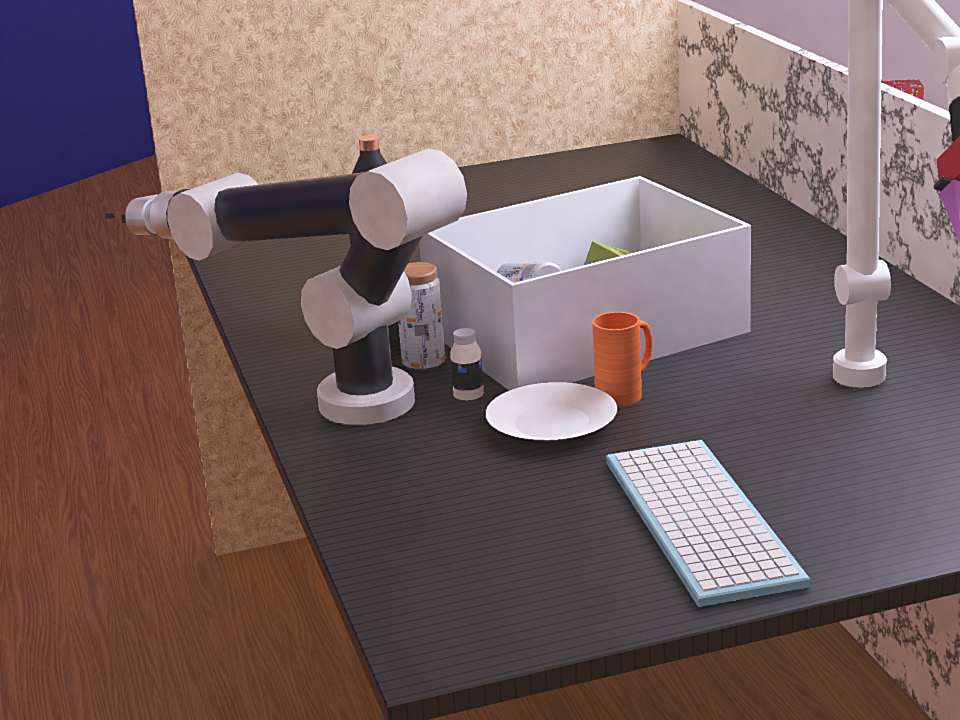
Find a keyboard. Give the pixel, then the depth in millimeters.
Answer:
(705, 524), 1912 millimeters

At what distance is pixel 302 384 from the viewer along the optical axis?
2.39 m

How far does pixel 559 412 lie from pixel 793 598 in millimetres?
545

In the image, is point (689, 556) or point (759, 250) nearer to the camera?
point (689, 556)

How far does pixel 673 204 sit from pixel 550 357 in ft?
1.33

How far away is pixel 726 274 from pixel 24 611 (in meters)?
1.72

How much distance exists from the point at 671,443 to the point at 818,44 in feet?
12.52

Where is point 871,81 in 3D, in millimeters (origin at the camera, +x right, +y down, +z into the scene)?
(507, -361, 2110)

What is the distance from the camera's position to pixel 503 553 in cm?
191.4

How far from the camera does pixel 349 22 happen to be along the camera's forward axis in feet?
10.33

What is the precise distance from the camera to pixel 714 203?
3.02 m

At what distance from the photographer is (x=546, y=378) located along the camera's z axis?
2.31 meters

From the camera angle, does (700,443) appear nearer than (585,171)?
Yes

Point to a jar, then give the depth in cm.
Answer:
(422, 320), 237.0 cm

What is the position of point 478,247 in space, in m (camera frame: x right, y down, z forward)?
(-0.002, -0.175, 2.536)

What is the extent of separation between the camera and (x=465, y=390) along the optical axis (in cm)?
229.9

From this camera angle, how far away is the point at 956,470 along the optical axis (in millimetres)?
2028

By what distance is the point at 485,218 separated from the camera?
99.39 inches

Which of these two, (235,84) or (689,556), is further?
(235,84)
